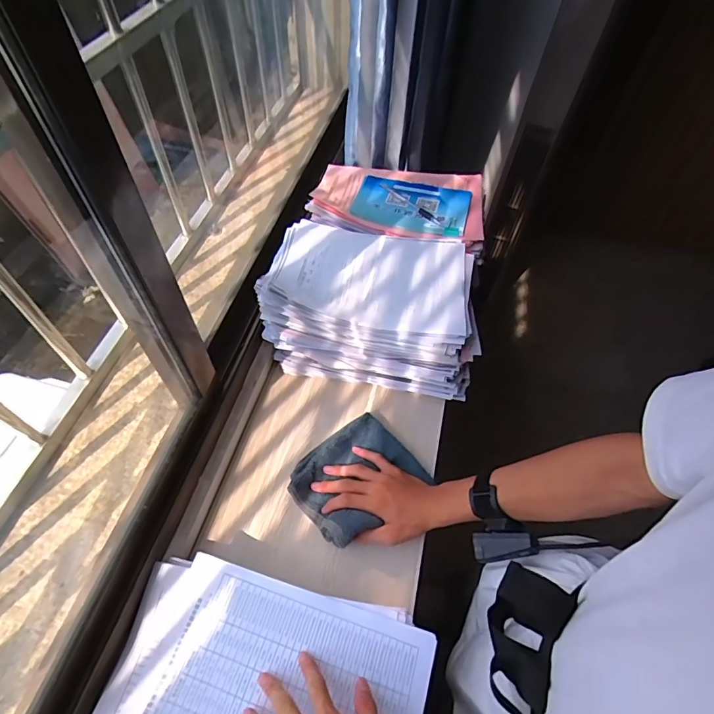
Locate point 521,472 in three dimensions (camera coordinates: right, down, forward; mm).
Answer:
(185, 129, 499)

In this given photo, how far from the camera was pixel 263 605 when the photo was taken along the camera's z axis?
0.526 metres

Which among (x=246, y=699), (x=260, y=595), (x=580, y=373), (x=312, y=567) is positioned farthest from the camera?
(x=580, y=373)

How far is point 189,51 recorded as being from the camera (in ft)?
2.652

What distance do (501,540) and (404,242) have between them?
1.675ft

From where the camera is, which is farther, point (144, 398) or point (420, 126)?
point (420, 126)

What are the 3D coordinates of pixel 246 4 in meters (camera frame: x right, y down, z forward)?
(-0.226, -0.717, 0.905)

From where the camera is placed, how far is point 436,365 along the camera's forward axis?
27.41 inches

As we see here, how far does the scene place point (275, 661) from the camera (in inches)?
19.44

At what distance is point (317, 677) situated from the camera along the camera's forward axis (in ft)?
1.507

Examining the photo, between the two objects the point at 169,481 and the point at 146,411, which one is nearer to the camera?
the point at 169,481

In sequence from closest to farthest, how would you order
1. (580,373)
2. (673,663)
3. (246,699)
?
(673,663)
(246,699)
(580,373)

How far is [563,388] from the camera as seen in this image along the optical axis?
200.5cm

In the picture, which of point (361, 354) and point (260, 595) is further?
point (361, 354)

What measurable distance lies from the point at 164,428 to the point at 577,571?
58.0cm

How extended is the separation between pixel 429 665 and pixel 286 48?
1360 mm

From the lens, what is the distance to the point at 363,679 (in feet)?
1.525

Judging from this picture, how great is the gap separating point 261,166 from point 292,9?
405 mm

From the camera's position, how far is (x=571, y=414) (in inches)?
76.73

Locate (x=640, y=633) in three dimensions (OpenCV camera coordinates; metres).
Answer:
(0.190, 0.186, 0.299)

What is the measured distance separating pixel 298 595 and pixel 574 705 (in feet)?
0.993

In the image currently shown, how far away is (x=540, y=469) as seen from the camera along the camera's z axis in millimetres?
480

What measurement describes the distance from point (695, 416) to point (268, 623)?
48.3cm
